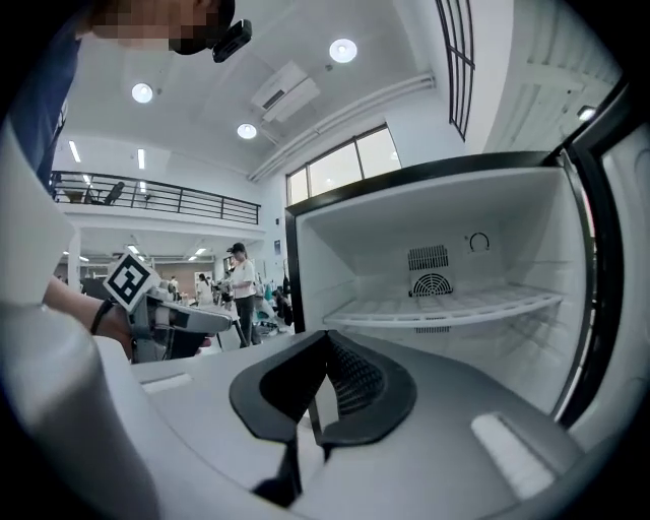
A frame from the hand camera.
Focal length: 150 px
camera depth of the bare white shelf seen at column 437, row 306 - 20.6 cm
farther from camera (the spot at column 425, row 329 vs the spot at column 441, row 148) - the spot at column 441, row 148
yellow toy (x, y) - not found
